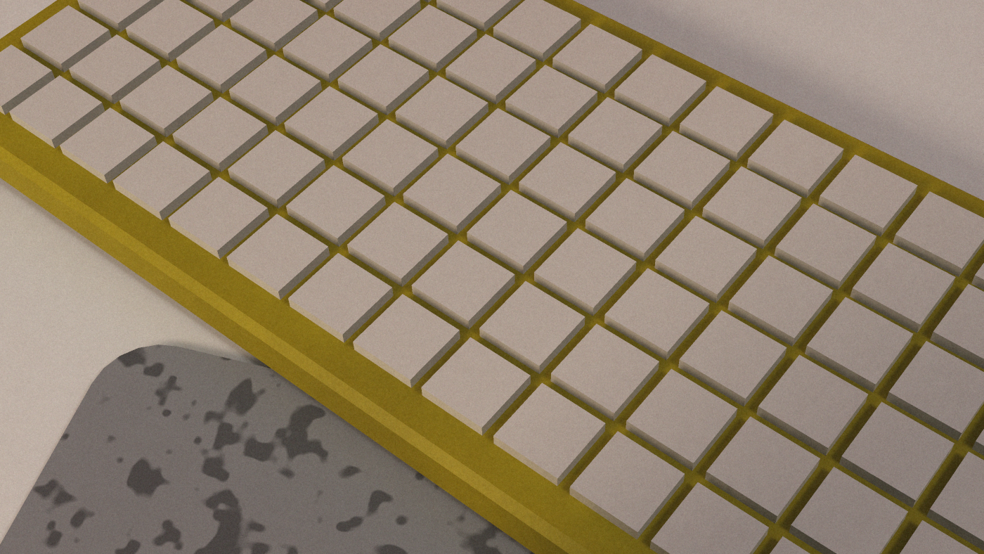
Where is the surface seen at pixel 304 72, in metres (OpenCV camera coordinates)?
(-0.047, -0.051, 0.340)

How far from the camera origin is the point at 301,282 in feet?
0.992

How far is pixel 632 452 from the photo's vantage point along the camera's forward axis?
0.884 feet

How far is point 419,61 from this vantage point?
0.345 meters

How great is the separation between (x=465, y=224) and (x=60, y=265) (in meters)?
0.100

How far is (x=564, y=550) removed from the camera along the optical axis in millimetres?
262

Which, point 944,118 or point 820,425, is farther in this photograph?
point 944,118

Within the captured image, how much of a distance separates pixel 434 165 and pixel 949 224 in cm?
11.8

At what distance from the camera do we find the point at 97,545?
27.9cm

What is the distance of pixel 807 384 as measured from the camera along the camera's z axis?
27.8 centimetres

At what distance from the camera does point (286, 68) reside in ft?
1.119

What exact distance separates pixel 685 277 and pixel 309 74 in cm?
11.2

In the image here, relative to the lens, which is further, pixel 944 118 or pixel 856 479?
pixel 944 118

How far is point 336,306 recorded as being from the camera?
0.294 metres

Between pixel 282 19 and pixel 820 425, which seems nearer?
pixel 820 425

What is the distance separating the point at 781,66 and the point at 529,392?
0.134 meters

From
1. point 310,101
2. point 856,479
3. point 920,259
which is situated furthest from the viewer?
point 310,101

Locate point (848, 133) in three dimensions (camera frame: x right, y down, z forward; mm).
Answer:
(91, -37, 348)

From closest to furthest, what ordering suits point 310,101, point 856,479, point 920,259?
point 856,479, point 920,259, point 310,101

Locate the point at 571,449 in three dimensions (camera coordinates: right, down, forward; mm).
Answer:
(16, 34, 270)

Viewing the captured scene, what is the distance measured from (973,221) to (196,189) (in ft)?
0.581

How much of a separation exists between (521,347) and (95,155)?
4.56 inches

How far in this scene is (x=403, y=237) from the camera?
1.003 ft
